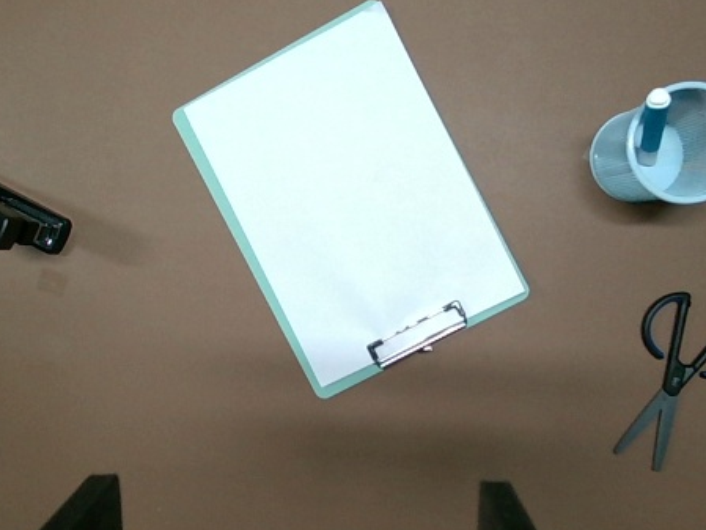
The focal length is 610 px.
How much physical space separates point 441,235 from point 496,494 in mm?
434

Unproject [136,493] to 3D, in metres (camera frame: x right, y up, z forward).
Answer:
(-0.216, -0.227, 0.597)

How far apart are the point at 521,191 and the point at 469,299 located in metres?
0.109

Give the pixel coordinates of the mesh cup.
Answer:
(672, 145)

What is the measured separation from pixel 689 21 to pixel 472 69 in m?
0.192

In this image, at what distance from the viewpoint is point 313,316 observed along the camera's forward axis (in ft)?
1.883

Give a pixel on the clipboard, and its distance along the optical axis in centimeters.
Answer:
[348, 194], 56.7 centimeters

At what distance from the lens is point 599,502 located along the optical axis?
560 millimetres

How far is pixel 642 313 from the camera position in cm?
55.0

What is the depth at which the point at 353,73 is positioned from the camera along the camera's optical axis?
0.562 metres

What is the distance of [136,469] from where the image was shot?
596mm

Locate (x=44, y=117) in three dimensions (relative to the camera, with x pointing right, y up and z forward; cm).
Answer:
(-30.1, 14.4, 59.0)

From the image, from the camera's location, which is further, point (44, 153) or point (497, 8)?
point (44, 153)

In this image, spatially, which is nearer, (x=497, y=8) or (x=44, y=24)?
(x=497, y=8)

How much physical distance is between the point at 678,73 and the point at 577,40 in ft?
0.304

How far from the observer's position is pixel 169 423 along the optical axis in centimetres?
59.2

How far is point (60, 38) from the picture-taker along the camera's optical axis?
1.920ft

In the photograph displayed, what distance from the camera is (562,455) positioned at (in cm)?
56.1
